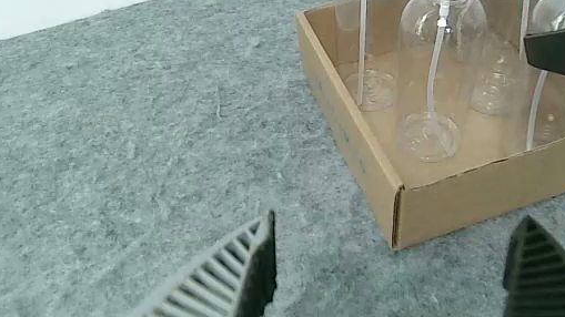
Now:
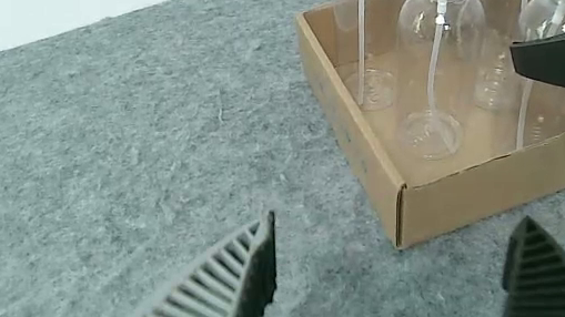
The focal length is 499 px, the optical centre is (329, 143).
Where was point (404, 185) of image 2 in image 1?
[402, 186]
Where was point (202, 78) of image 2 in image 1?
[201, 73]
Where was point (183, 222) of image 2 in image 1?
[179, 217]
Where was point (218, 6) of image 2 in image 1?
[218, 2]
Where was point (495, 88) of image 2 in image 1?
[493, 92]
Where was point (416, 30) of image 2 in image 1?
[418, 32]
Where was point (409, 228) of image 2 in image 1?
[405, 230]
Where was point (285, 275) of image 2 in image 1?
[280, 274]
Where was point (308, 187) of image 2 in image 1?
[304, 186]
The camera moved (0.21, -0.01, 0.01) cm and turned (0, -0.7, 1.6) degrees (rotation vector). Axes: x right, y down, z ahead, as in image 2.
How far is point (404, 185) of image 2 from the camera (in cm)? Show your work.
In image 1: (402, 186)
Lens distortion: small
With the camera's turn undone = (402, 186) rotated by (0, 0.7, -1.6) degrees = (409, 184)
Disparity in x = 409 - 404 = 5 px, too small to triangulate
Estimated depth ≈ 20.8 cm
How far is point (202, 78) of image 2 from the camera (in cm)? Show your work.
In image 1: (201, 73)
Lens distortion: small
With the camera's turn undone = (201, 73) rotated by (0, 0.7, -1.6) degrees = (206, 77)
Disparity in x = 206 - 202 = 4 px, too small to triangulate
Estimated depth ≈ 33.1 cm
